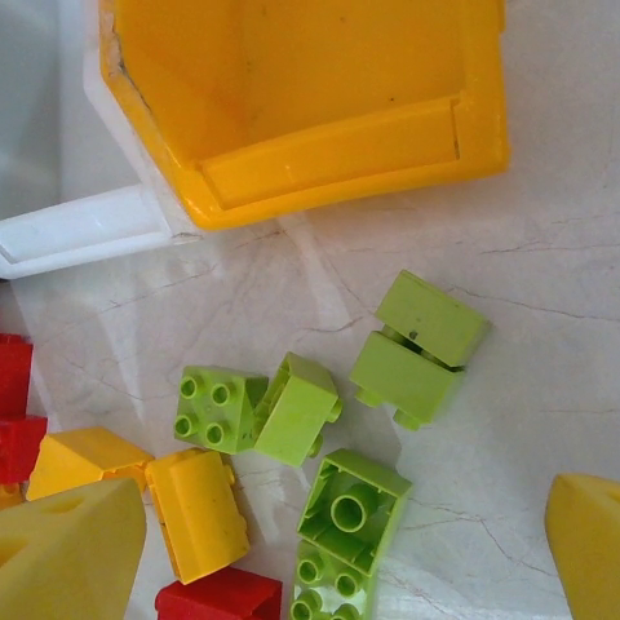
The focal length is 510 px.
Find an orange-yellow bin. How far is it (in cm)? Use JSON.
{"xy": [273, 109], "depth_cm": 22.6}
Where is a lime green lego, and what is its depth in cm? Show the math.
Position in the image: (218, 401)
Endpoints: (210, 447), (227, 370)
Size in pixels = √((227 − 210)² + (447 − 370)²) = 79 px
True size ≈ 3.1 cm
Distance = focal length × true size ÷ size in pixels = 510 × 3.1 ÷ 79 = 20.0 cm
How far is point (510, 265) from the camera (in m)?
0.189
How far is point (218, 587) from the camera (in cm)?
20.3
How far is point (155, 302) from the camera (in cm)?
25.0
